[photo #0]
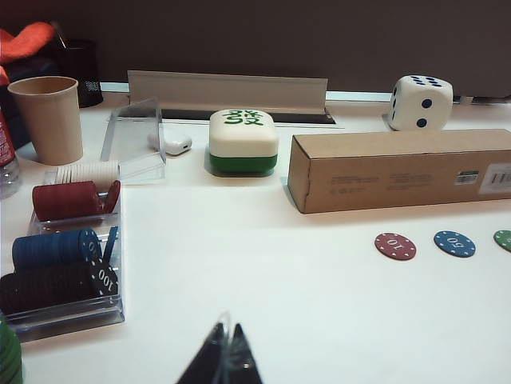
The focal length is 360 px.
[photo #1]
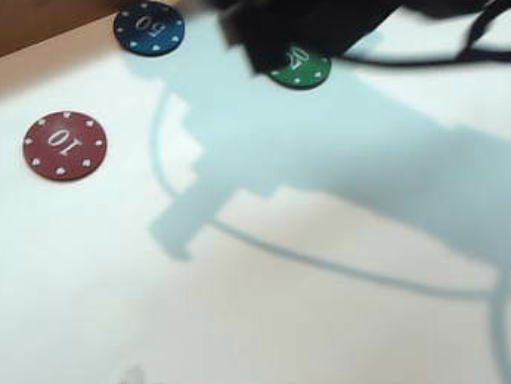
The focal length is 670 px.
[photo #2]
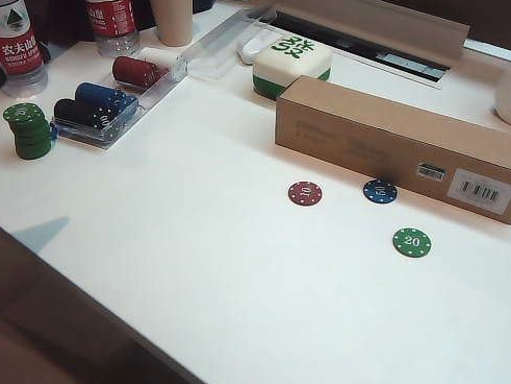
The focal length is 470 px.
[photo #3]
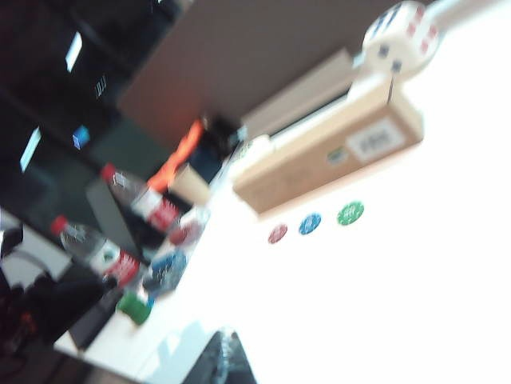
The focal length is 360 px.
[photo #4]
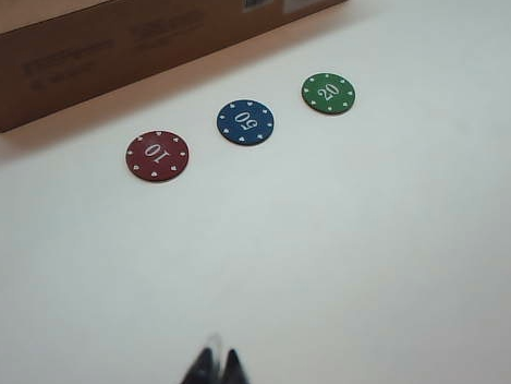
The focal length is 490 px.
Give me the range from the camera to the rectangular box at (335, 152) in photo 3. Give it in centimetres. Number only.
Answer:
47
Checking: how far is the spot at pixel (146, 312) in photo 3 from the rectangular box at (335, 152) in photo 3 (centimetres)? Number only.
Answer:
45
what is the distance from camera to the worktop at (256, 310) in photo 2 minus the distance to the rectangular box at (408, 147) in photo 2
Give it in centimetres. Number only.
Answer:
-8
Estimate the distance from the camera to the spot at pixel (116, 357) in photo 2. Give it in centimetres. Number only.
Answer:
113
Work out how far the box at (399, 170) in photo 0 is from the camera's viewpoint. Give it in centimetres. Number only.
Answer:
39
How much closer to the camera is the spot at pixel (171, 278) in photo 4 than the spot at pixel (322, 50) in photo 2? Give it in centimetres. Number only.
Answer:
40
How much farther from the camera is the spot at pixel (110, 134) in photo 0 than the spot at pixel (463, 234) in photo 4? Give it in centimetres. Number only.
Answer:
24
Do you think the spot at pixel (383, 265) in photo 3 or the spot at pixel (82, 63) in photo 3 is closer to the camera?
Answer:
spot at pixel (383, 265) in photo 3
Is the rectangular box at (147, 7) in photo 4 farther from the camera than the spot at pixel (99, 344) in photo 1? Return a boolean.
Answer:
True
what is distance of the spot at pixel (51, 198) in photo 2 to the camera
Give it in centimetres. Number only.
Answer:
54
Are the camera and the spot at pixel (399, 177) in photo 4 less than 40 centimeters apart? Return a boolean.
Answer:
True
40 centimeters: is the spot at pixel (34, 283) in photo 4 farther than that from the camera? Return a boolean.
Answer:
False
